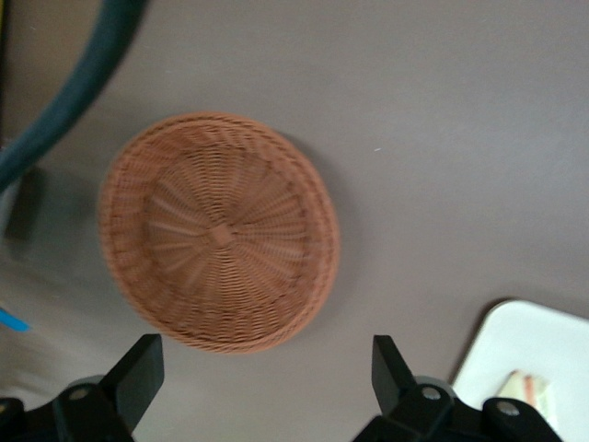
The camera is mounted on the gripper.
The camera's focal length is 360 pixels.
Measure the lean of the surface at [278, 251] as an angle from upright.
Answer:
88 degrees
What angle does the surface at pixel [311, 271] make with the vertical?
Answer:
29 degrees
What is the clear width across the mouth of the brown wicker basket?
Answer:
274 mm
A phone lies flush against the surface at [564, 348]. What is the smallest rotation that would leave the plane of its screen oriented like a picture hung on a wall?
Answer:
89 degrees
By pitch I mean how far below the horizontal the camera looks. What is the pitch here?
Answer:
73 degrees
